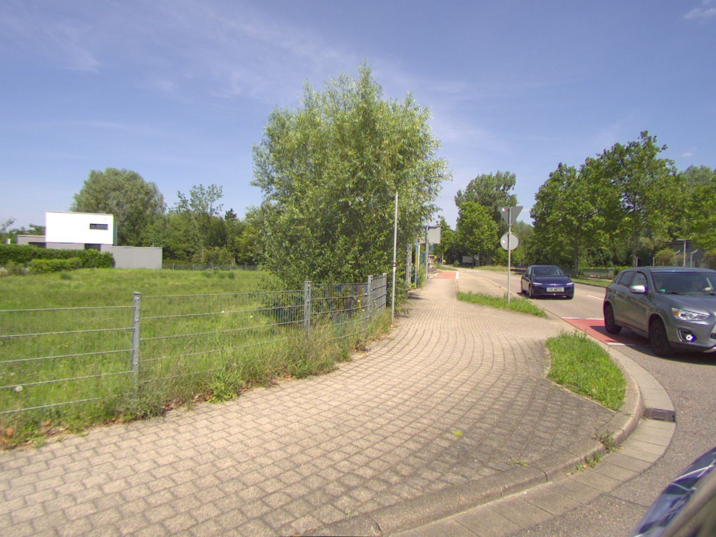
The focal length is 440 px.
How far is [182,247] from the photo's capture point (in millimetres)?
72842

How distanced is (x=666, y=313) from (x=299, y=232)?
26.4ft

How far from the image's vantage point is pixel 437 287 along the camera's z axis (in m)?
23.1

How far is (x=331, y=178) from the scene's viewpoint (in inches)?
426

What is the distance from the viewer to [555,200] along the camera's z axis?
2120 inches

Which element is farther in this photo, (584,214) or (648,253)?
(648,253)

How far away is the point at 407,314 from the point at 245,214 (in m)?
6.89

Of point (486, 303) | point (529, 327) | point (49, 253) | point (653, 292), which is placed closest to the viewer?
point (653, 292)

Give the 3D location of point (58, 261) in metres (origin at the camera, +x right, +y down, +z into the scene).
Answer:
(-30.88, -0.67, 43.80)

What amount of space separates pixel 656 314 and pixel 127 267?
186 ft

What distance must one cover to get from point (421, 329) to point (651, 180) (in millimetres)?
34461

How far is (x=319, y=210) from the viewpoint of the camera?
11.4m

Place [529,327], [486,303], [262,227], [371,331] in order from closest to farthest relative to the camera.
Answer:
[371,331], [529,327], [262,227], [486,303]

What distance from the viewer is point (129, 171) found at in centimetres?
7556

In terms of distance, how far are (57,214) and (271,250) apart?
53.7 m

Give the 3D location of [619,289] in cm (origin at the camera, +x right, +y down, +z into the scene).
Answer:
(608, 48, 1085)

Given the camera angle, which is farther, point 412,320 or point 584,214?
point 584,214

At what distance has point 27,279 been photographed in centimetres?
3194

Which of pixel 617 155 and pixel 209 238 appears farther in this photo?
pixel 209 238

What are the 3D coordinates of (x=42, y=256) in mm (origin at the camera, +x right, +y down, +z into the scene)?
(-36386, -1295, 48808)

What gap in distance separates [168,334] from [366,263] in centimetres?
539

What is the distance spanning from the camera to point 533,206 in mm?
51712

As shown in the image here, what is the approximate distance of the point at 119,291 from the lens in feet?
85.8
